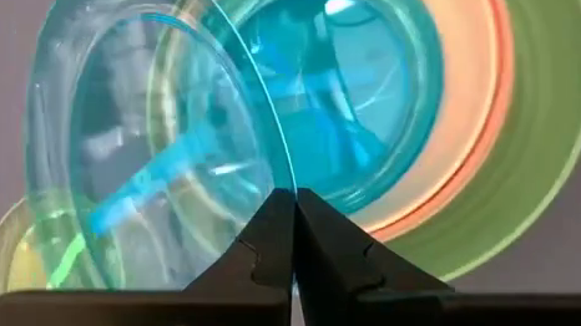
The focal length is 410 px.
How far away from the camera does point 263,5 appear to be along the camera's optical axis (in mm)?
251

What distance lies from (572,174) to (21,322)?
0.881 ft

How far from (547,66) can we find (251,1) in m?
0.169

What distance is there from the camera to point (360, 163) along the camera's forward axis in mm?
225

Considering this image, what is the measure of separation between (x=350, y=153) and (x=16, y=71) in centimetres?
35.9

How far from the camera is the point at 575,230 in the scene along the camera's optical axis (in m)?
0.231

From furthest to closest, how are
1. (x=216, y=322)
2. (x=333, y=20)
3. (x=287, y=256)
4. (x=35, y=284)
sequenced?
(x=35, y=284) > (x=333, y=20) > (x=287, y=256) > (x=216, y=322)

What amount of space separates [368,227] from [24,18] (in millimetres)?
410

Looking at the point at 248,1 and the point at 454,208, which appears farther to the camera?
the point at 248,1

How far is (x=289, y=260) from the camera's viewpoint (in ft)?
0.224

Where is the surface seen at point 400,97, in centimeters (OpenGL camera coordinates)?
(5.9, 3.5, -22.0)

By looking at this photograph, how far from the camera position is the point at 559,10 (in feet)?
0.673

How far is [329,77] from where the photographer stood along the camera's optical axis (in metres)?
0.239

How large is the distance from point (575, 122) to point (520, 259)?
81 mm

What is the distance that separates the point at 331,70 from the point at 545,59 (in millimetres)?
108

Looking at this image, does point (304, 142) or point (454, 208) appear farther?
point (304, 142)

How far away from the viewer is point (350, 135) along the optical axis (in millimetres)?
231

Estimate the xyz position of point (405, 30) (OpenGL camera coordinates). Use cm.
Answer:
(6.1, 7.0, -21.5)

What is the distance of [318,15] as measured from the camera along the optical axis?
0.790 feet

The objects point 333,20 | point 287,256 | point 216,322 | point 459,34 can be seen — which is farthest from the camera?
point 333,20

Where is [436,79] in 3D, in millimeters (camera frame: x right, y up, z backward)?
(73, 43, -207)

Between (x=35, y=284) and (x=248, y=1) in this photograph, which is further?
(x=35, y=284)

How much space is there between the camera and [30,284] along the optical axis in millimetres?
339
